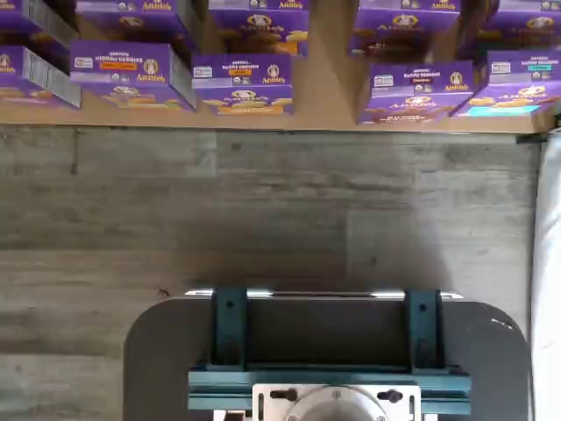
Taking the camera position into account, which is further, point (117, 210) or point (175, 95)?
point (117, 210)

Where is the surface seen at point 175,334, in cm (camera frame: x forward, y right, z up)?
(66.4, -14.1, -14.3)

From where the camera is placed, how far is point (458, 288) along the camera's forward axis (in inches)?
38.79

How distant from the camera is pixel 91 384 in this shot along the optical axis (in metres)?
1.01

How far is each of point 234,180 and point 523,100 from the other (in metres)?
0.51

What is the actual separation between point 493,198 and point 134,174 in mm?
671

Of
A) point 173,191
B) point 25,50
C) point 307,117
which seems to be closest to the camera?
point 25,50

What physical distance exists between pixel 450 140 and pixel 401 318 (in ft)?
1.46

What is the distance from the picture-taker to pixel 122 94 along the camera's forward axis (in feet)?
2.63

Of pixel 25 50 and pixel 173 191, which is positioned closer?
pixel 25 50

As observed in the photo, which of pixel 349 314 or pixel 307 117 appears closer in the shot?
pixel 349 314

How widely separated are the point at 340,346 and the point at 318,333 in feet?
0.10

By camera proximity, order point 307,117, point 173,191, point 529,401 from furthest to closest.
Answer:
point 173,191
point 307,117
point 529,401

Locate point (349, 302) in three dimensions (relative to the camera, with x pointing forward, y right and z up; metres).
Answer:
(0.669, 0.078, -0.104)

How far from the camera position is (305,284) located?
1.00 metres

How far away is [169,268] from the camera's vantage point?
3.293 ft

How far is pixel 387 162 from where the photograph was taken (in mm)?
985

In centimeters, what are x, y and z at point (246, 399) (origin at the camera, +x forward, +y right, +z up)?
(61.3, -4.8, -20.7)

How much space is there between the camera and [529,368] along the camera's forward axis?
66.0 cm

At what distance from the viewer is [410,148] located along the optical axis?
3.224ft

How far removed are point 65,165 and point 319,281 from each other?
52.9 cm

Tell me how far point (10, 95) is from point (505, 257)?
896mm

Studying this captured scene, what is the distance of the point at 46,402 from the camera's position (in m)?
1.02
